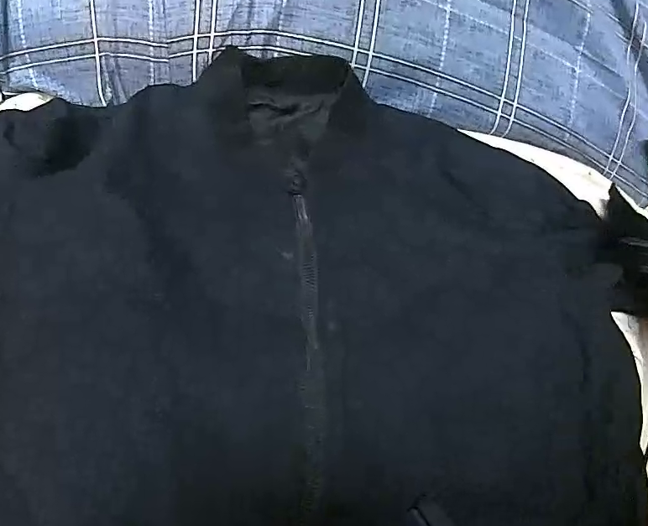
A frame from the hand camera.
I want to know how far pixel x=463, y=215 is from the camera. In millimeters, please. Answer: It's about 404 millimeters away.
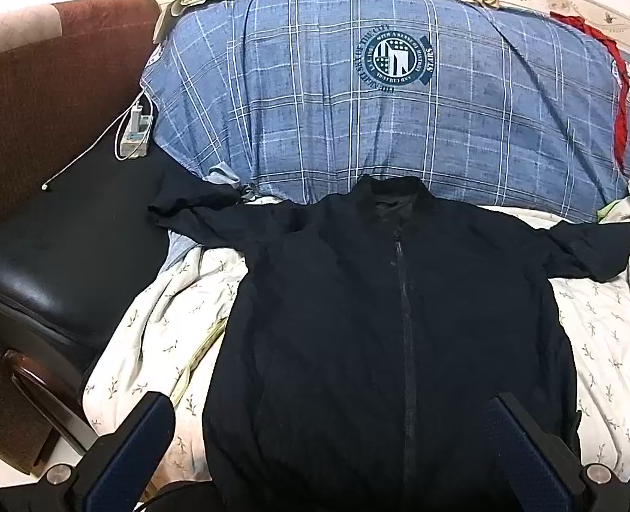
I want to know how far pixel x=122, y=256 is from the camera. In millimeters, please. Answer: It's about 520 millimeters away.
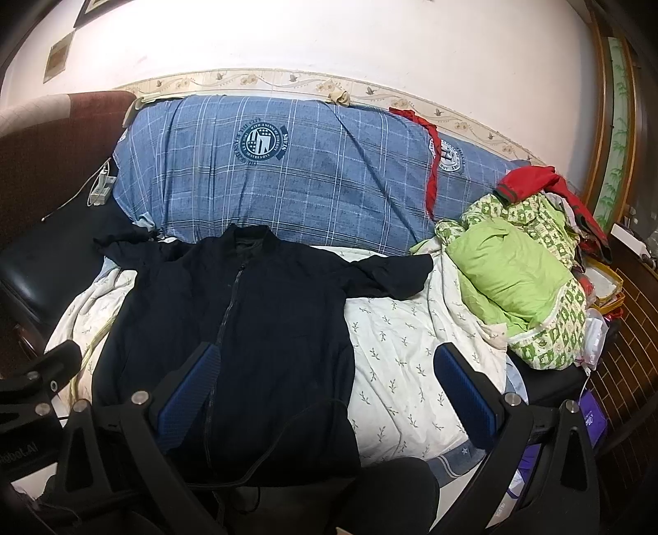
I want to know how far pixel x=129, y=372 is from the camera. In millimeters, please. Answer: It's about 290 millimeters away.
